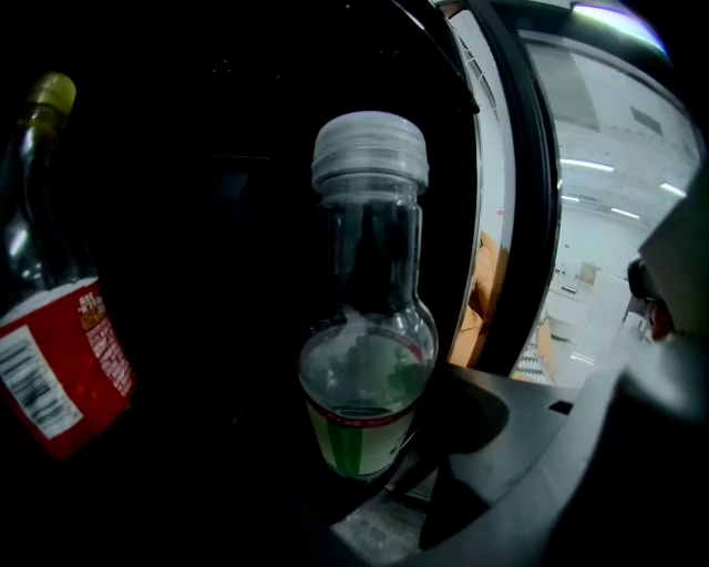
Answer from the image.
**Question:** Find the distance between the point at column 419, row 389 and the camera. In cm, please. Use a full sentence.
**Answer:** The point at column 419, row 389 is at a depth of 5.5 cm.

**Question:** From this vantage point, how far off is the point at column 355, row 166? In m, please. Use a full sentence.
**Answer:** From where the picture was taken, the point at column 355, row 166 is about 0.047 m away.

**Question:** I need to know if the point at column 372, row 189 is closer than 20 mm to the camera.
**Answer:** no

